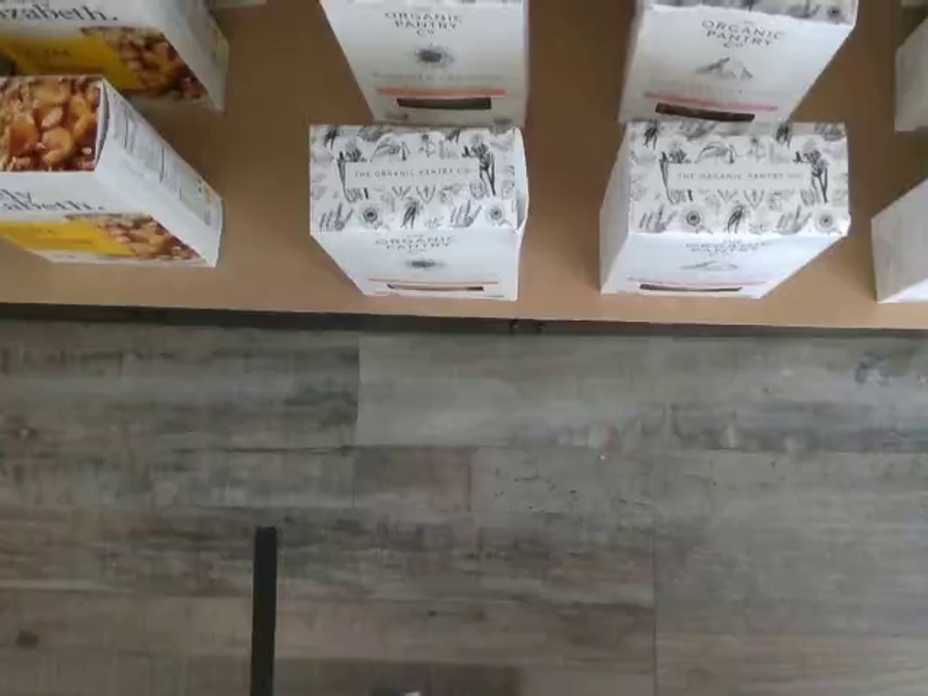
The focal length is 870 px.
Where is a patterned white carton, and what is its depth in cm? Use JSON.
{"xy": [416, 210], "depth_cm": 49.3}
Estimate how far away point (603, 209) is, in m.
0.641
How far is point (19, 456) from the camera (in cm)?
74.8
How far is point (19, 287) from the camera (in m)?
0.693
